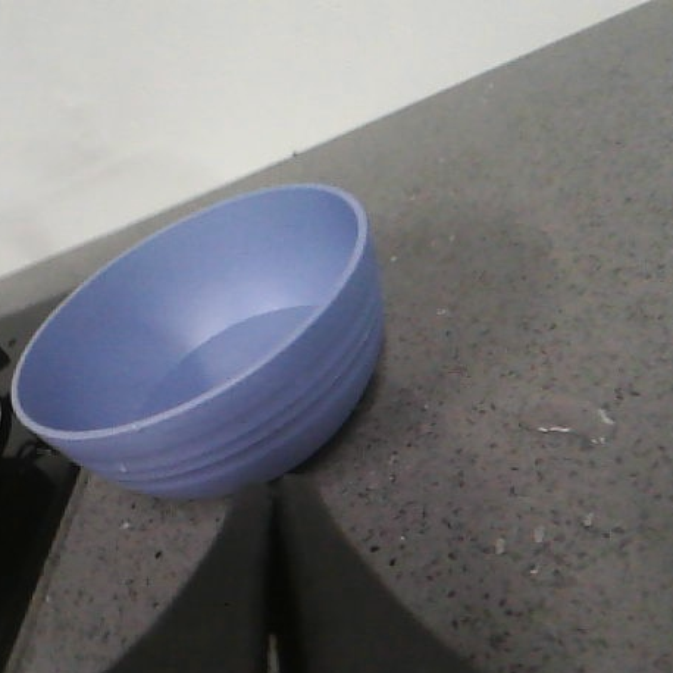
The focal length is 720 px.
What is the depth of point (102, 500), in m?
0.317
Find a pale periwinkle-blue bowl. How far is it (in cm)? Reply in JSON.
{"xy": [215, 353], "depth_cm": 34.1}
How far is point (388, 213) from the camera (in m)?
0.410
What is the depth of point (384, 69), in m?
0.531
